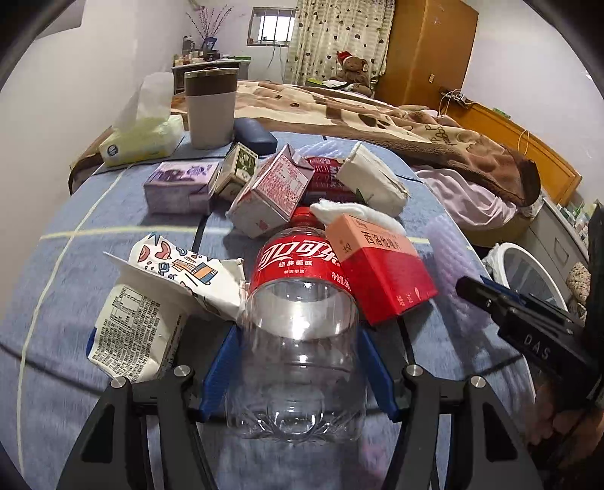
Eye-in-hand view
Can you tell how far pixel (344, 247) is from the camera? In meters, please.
0.116 meters
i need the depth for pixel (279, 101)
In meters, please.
0.799 meters
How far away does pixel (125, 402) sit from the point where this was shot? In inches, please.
1.9 inches
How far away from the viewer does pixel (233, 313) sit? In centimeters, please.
10.7 centimeters
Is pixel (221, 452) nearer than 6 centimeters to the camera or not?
No
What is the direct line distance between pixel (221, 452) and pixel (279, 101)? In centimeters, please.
105.9 centimeters
